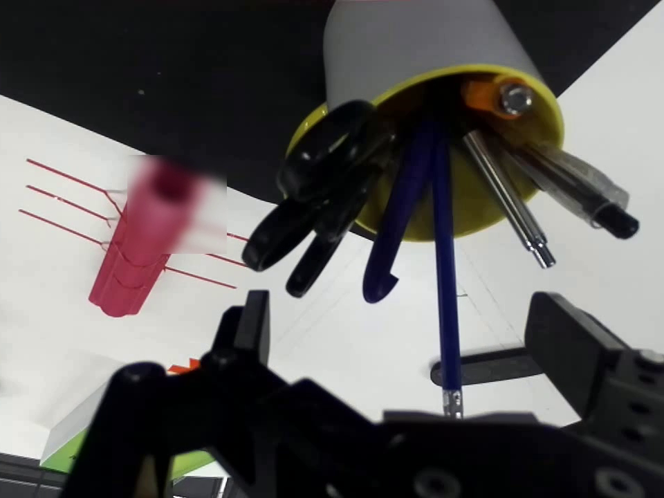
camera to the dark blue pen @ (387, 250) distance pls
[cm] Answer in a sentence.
The distance between the lens and the dark blue pen @ (387, 250) is 18.3 cm.
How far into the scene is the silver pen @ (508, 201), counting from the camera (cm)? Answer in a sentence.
The camera is separated from the silver pen @ (508, 201) by 17.9 cm.
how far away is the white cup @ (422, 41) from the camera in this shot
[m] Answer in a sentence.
The white cup @ (422, 41) lies at roughly 0.159 m from the camera.
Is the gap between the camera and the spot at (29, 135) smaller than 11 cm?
No
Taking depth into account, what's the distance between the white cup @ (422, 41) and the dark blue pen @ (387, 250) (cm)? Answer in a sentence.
The distance separating the white cup @ (422, 41) and the dark blue pen @ (387, 250) is roughly 7.4 cm.
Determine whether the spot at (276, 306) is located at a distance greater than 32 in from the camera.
No
